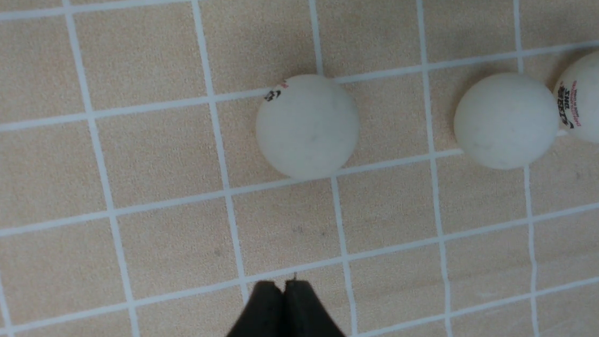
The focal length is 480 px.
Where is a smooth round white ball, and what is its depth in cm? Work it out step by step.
Pixel: (307, 117)
Edge pixels: (307, 75), (307, 179)
Size in pixels = 179 - 75 = 104 px
True size ≈ 3.8 cm
Distance from the camera = focal length × true size / size in pixels = 480 × 3.8 / 104 = 17.5 cm
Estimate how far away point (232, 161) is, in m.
0.202
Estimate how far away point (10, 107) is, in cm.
18.2
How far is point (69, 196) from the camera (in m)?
0.191
